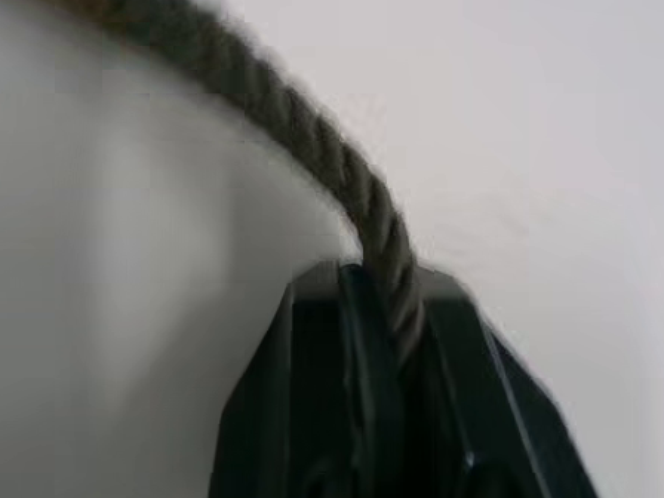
Q: Tell me the distance from the viewpoint to point 220,230.
A: around 0.096 m
Q: In terms of depth, which comes first from the camera: point 122,311 or point 257,383?
A: point 257,383
Q: Check: point 143,203 nearer than 0.17 m to camera? Answer yes or no.
A: yes
